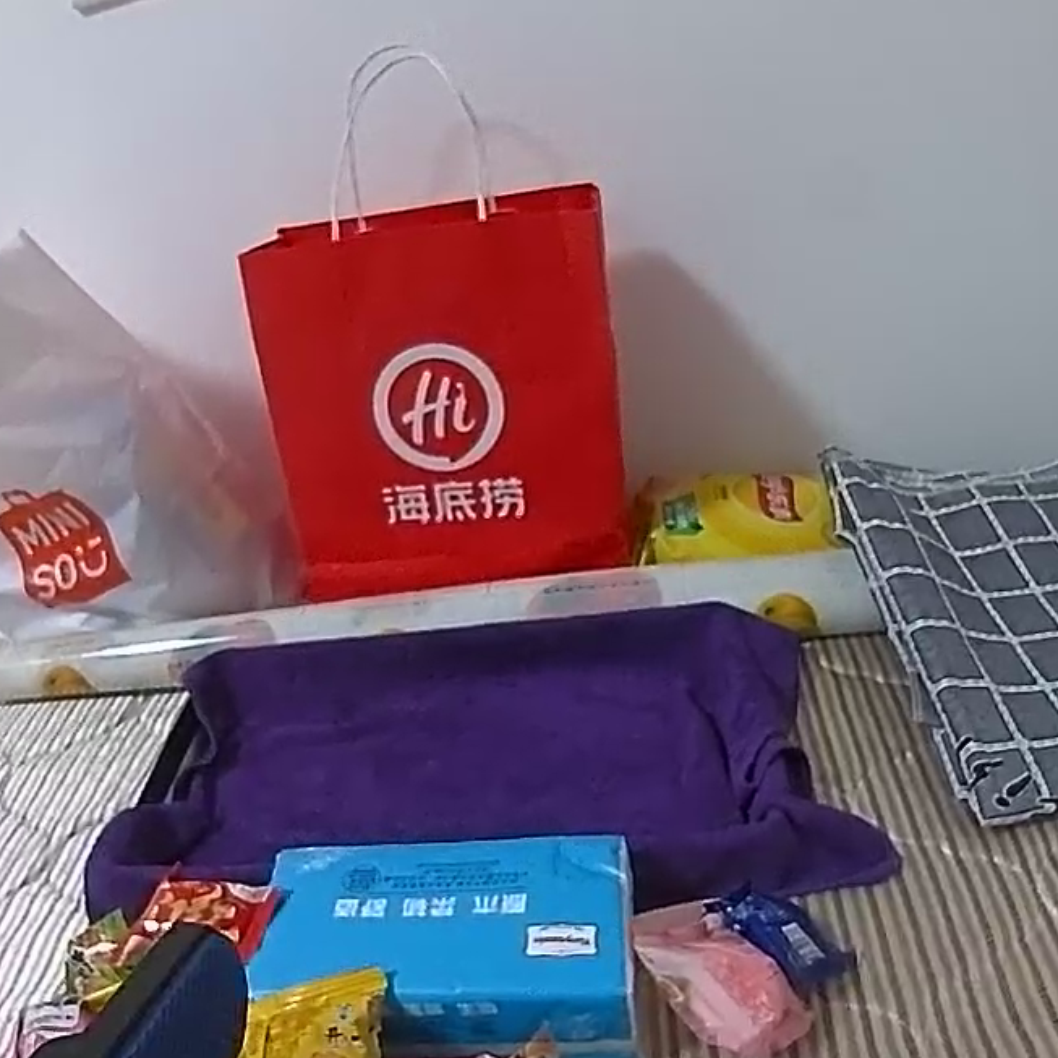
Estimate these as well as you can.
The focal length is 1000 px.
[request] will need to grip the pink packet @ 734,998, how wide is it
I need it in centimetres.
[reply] About 3.9 cm across.
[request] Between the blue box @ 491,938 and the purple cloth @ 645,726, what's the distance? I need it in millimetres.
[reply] They're about 215 mm apart.
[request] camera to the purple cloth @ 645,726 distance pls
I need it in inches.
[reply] That's 22.0 in.
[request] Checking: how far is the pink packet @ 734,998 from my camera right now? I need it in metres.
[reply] That's 0.358 m.
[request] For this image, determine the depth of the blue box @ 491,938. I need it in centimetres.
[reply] I'd say 36.1 cm.
